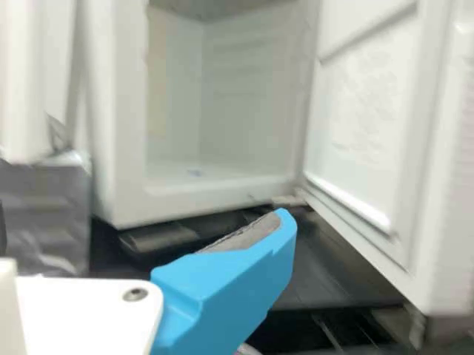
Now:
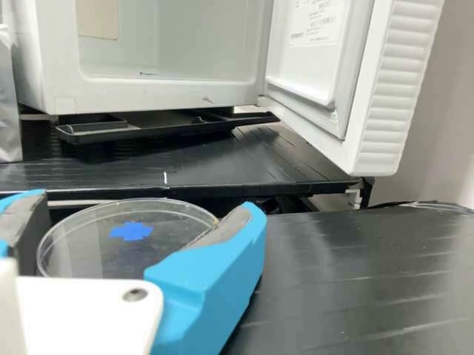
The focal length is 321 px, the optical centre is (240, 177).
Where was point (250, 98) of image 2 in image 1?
[288, 189]
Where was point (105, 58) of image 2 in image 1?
[151, 150]
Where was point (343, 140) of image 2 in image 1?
[411, 274]
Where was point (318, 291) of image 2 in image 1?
out of view
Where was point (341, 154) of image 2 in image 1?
[410, 287]
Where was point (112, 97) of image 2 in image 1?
[169, 206]
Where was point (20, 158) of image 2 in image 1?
[86, 272]
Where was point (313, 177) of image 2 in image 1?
[370, 291]
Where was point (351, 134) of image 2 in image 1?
[421, 272]
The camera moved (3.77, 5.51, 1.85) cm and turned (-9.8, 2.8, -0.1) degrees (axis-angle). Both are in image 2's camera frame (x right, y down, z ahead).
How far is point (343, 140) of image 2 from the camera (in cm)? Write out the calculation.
Same point in image 1: (411, 274)
Lens distortion: small
Corrected for the turn = (411, 274) rotated by (9.8, -2.8, 0.1) degrees = (386, 215)
Parallax in y = 215 − 140 = 75 px
Pixels from centre = 215 − 177 = 38 px
Depth = (focal length × move down − pixels from centre × move ahead) / parallax = (321 × 5.51 − 38 × 1.85) / 75 = (1768.71 − 70.3) / 75 = 1698.41 / 75 = 22.6 cm
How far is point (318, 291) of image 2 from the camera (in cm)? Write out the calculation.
Same point in image 1: out of view, so can't triangulate
Depth by eye ≈ 15.0 cm
